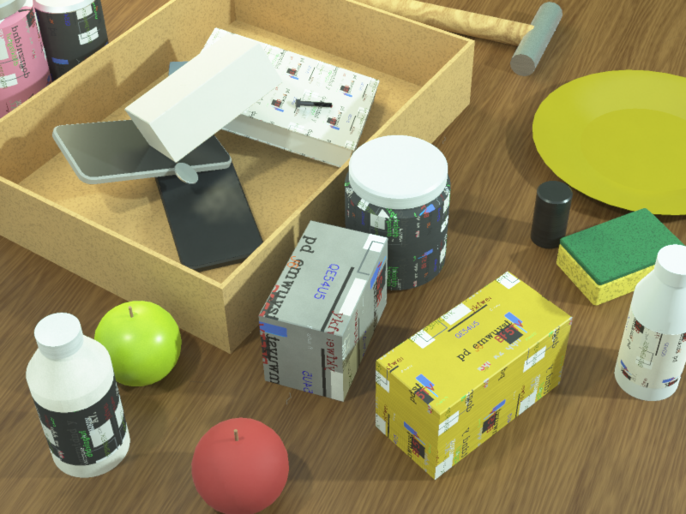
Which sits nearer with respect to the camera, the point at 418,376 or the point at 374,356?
the point at 418,376

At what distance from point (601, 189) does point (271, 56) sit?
1.147ft

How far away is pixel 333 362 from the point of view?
2.667ft

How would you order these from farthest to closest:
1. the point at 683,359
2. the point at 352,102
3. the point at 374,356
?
the point at 352,102 > the point at 374,356 > the point at 683,359

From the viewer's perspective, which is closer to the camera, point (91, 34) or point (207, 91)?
point (207, 91)

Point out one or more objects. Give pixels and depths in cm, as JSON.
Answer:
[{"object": "bottle", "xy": [656, 330], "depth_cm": 78.6}]

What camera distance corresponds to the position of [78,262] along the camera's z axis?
0.93 meters

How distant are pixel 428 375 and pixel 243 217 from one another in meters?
0.29

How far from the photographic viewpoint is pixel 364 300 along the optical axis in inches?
32.70

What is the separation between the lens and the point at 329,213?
3.068ft

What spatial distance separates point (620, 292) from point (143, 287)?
1.296 ft

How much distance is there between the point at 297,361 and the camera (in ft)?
2.71

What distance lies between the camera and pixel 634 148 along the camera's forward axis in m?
1.05

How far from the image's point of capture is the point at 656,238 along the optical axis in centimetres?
92.4

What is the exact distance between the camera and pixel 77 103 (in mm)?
1057

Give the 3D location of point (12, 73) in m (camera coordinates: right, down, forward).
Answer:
(-0.309, -0.172, 1.021)

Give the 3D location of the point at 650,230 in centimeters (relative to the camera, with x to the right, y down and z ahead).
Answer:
(26.2, -2.2, 93.1)

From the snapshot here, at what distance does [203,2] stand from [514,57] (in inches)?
13.20
